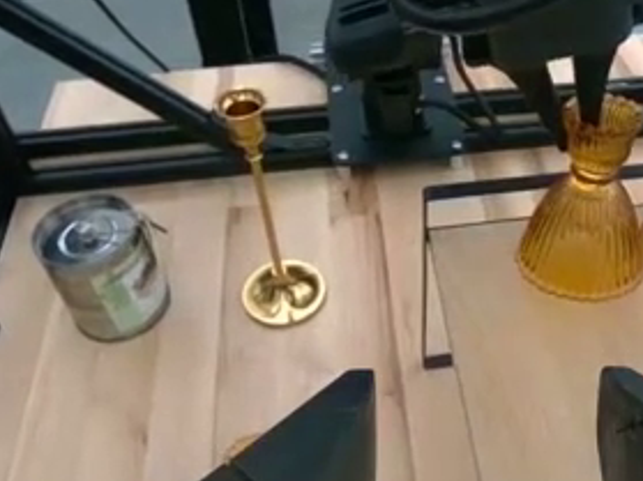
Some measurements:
- measured distance the surface at [452, 219] to the surface at [240, 54] (centimeters): 81
- distance from camera to the surface at [164, 37] (centimeters): 252
- estimated depth of the surface at [187, 233] (centimeters): 69
- the surface at [568, 208]/the surface at [609, 130] farther from lens: surface at [568, 208]
- the surface at [187, 233] ↔ the surface at [164, 37] distance (centimeters): 197
